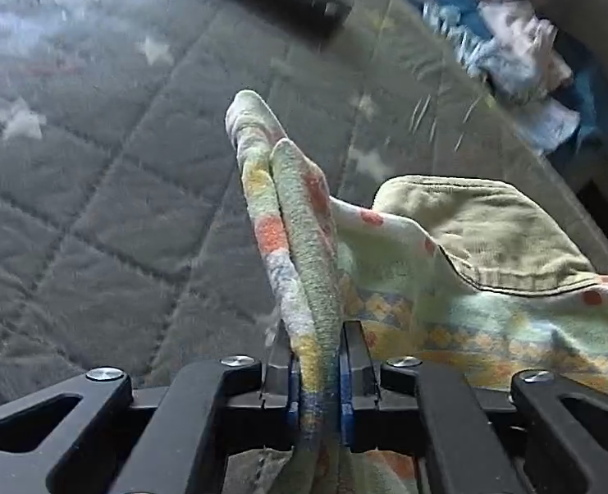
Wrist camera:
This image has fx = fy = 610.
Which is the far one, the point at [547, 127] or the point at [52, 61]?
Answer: the point at [547, 127]
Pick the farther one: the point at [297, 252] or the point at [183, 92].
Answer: the point at [183, 92]
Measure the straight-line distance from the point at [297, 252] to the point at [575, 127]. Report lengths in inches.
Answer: 44.0 inches
